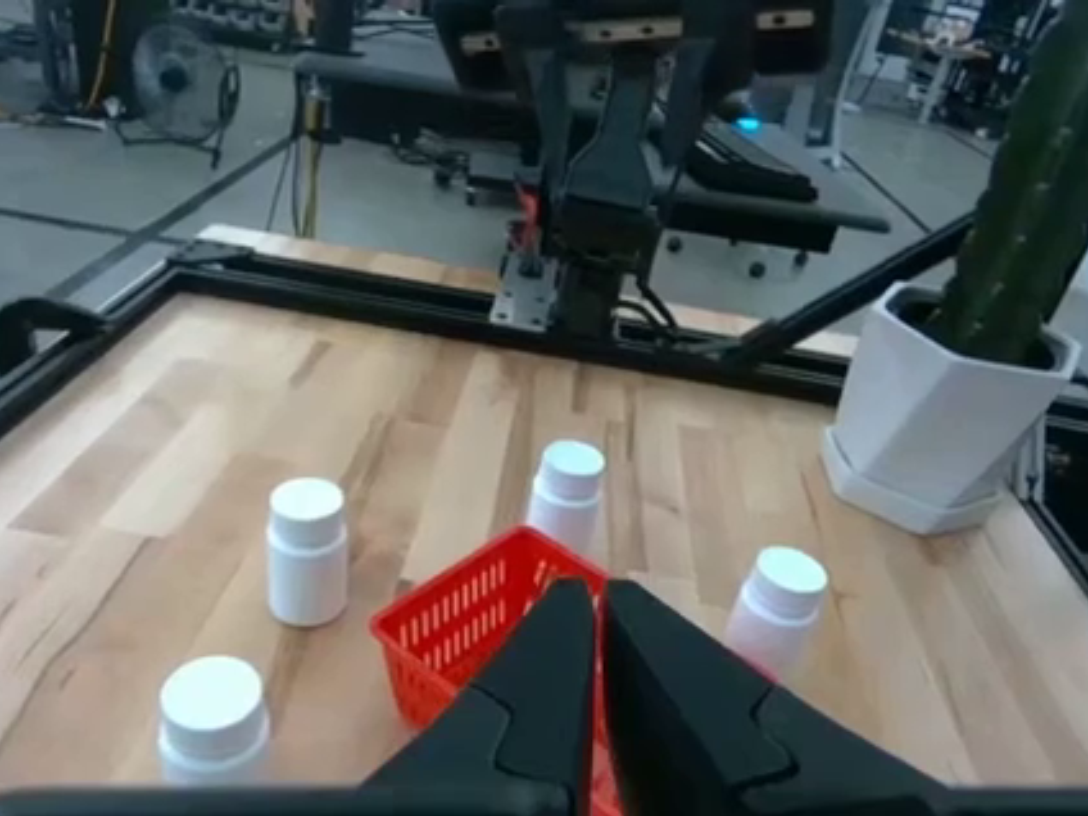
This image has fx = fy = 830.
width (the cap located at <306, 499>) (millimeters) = 34
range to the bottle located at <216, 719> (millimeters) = 294
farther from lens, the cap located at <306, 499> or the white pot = white pot
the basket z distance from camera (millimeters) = 404
